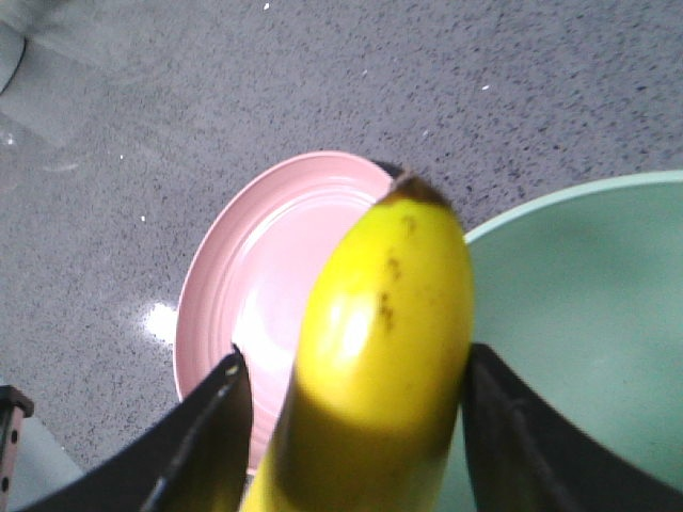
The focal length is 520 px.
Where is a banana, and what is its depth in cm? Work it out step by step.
Position in the image: (361, 440)
Edge pixels: (300, 334), (459, 386)
Apparent span = √((459 - 300)² + (386 - 334)²) = 167 px
Actual span ≈ 3.2 cm
Depth = focal length × actual span / apparent span = 520 × 3.2 / 167 = 10.0 cm
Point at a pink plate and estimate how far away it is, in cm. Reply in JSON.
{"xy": [261, 255], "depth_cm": 37.4}
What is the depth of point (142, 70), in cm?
62.4
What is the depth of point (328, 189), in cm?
34.9
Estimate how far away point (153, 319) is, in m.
0.43
